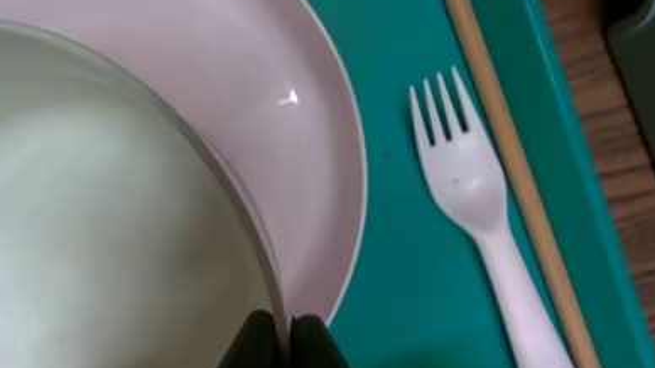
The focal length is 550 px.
I'd like to know which is nearer the camera: the spot at pixel [446, 21] or the spot at pixel [191, 287].
The spot at pixel [191, 287]
I'd like to know which is nearer the camera: the spot at pixel [250, 61] or the spot at pixel [600, 348].
The spot at pixel [250, 61]
how far is it the spot at pixel [250, 61] to the spot at pixel [535, 262]
Report lengths in m.
0.122 m
Tell me the distance from the viewpoint to the spot at pixel [276, 137]. Report lengths in m.
0.179 m
